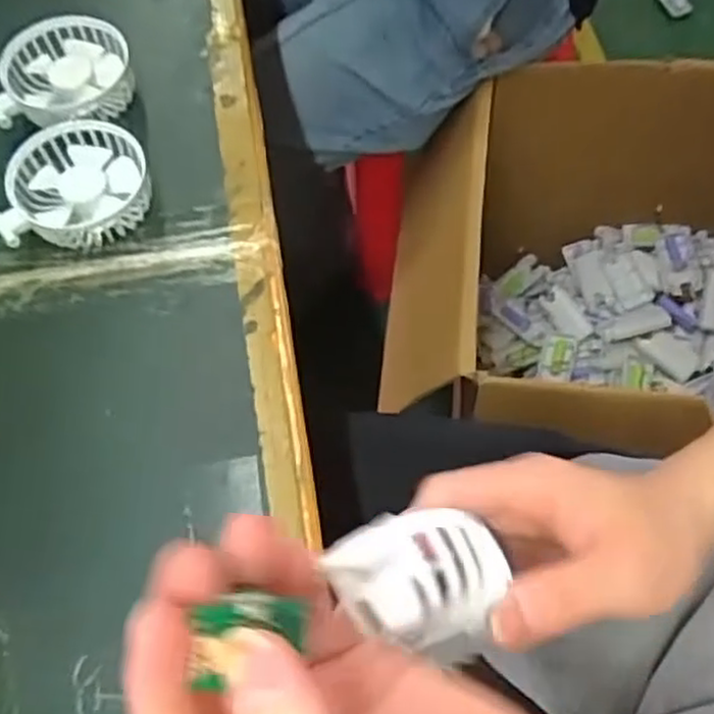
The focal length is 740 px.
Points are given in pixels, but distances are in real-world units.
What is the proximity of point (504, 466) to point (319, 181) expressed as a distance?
0.886m

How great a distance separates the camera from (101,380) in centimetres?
46.8

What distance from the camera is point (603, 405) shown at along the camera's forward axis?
2.141ft

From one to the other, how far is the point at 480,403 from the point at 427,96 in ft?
1.184

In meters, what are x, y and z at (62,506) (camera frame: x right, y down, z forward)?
(-0.169, 0.087, 0.428)

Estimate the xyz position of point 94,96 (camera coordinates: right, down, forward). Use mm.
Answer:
(-185, -183, 548)

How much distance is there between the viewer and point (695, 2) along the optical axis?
1.557 metres

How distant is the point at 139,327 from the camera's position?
48.3 cm

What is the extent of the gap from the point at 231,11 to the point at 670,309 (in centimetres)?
68.1

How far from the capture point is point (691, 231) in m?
1.036

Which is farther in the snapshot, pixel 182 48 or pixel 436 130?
pixel 436 130

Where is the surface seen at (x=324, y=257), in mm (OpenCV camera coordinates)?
(-51, -159, 1218)

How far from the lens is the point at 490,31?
796 millimetres

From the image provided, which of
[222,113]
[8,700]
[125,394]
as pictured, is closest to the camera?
[8,700]

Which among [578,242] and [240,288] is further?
[578,242]

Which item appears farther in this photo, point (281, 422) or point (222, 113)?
point (222, 113)

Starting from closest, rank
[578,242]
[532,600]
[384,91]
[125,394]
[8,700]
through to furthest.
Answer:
[532,600], [8,700], [125,394], [384,91], [578,242]

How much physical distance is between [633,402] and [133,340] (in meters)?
0.426

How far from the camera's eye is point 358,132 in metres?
0.852

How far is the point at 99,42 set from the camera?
0.573 metres

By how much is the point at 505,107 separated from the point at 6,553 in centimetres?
69.4

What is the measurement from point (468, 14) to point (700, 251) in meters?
0.471

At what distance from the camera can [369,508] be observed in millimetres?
616
